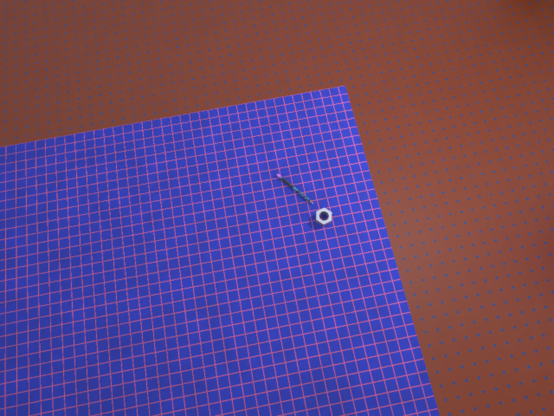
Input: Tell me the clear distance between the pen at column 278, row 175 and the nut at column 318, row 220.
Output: 2.7 centimetres.
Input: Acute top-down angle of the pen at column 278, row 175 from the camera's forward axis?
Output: 46 degrees.
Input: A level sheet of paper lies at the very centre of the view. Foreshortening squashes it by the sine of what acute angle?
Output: 72 degrees.
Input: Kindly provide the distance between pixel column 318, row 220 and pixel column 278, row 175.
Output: 16.3 centimetres.
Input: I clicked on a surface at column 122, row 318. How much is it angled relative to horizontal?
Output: 0 degrees.
